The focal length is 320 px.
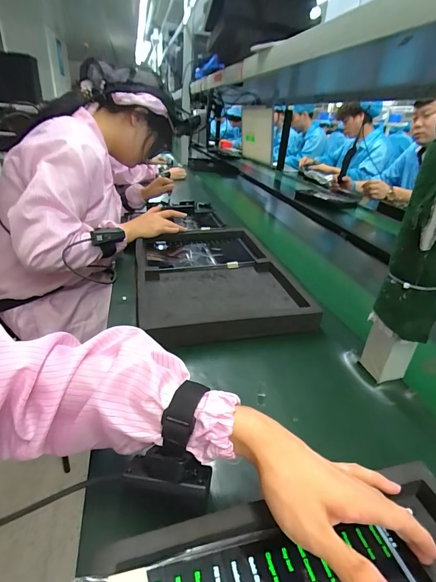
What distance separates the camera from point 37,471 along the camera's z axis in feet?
3.38

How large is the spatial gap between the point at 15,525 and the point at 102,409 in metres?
0.95

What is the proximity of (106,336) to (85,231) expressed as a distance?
49.2cm

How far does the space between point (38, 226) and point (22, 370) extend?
481 mm

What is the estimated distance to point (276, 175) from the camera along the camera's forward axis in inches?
91.38

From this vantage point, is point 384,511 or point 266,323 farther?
point 266,323

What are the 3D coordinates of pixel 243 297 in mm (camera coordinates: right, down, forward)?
(46, 13, 590)

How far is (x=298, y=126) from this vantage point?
2.44 metres

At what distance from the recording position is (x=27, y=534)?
2.857 ft

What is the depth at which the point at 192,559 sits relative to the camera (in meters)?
0.23

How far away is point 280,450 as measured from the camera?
0.24 metres

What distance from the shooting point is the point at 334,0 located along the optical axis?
171.7 centimetres

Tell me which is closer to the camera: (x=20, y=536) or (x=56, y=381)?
(x=56, y=381)

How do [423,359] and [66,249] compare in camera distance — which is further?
[66,249]

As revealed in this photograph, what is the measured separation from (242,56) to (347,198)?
92.7 cm

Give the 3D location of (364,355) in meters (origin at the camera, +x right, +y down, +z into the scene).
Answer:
(0.200, 0.088, 0.439)

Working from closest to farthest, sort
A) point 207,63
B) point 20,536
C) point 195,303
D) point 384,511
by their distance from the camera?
point 384,511 < point 195,303 < point 20,536 < point 207,63

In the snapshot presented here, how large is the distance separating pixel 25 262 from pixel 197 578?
618 millimetres

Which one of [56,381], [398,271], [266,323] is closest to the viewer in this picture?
[56,381]

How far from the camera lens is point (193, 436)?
25.4 centimetres

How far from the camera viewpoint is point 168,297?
59.8 cm

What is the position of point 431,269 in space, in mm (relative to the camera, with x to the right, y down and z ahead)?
(224, -23, 338)

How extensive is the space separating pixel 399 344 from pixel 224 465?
9.68 inches
